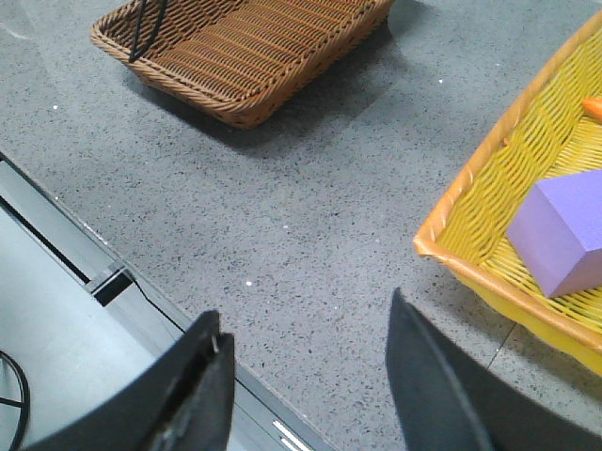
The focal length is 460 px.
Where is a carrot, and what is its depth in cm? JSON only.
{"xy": [593, 105], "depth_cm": 44.1}
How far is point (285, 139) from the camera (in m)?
0.477
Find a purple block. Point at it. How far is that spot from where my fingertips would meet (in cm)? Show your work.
Where the fingertips would meet: at (309, 341), depth ≈ 11.7 cm
Purple block: at (555, 230), depth ≈ 30.5 cm
Forward = object depth − fingertip depth = 30.5 − 11.7 = 18.8 cm
Right of the fingertips ≈ 16.5 cm
Down from the fingertips ≈ -2.1 cm
Straight-line distance = √(forward² + right² + down²) = √(18.8² + 16.5² + (-2.1)²) = 25.1 cm
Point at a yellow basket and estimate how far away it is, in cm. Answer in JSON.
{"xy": [544, 138], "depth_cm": 41.3}
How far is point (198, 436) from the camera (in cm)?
7.9
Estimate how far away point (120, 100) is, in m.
0.537
